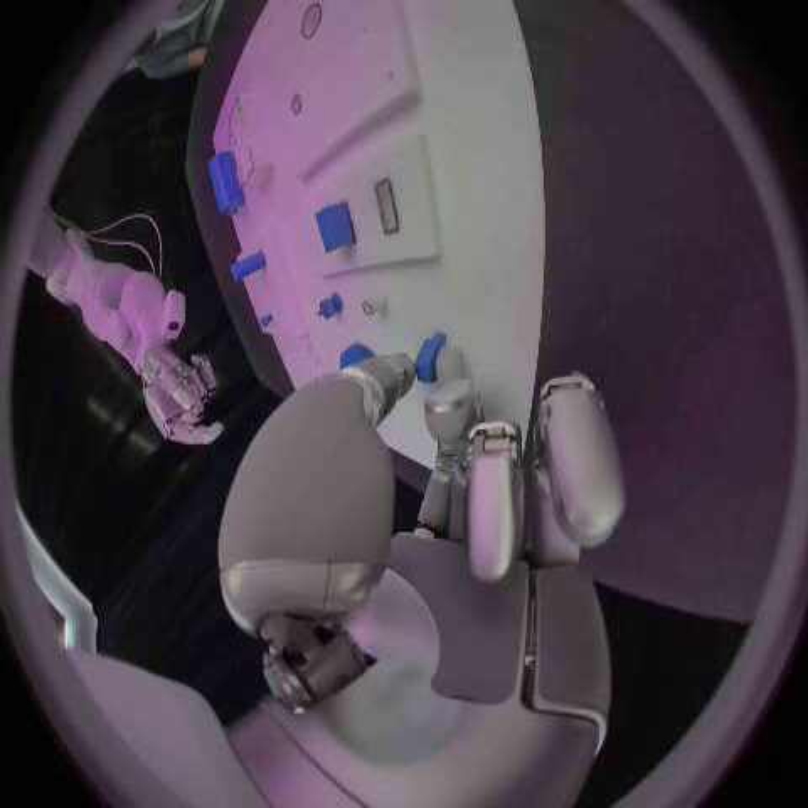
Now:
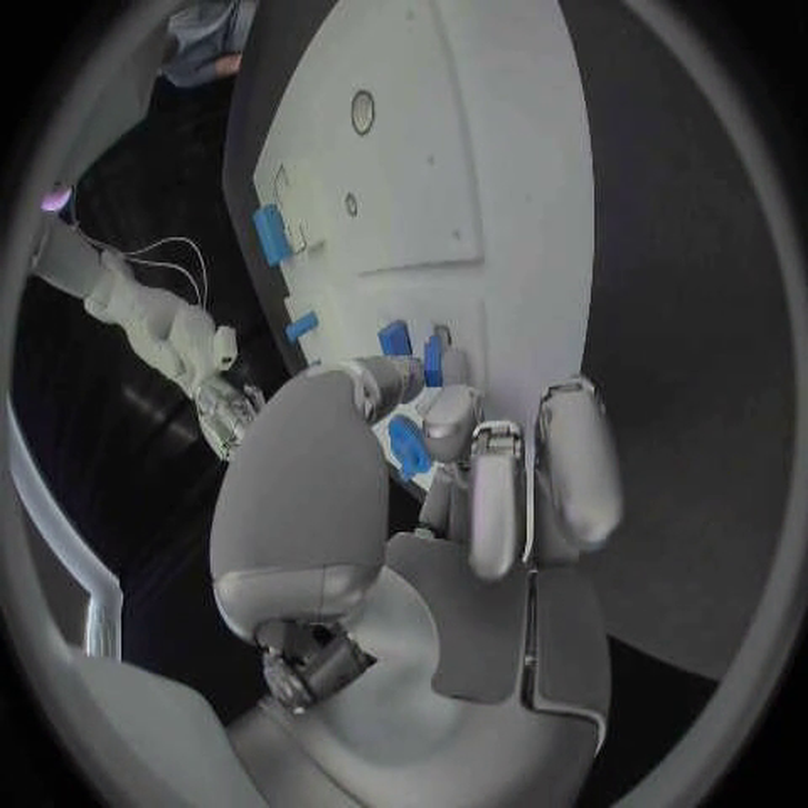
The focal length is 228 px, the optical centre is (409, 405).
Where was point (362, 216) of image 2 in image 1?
[307, 112]
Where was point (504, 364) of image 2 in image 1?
[454, 210]
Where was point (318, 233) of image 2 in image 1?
[267, 156]
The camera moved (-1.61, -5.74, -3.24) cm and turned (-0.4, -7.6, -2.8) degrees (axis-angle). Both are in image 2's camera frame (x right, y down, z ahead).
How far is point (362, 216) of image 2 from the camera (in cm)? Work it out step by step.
In image 1: (307, 112)
Lens distortion: too large to triangulate
Estimated depth ≈ 13.0 cm
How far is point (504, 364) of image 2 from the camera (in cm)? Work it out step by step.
In image 1: (454, 210)
Lens distortion: too large to triangulate
Estimated depth ≈ 12.4 cm
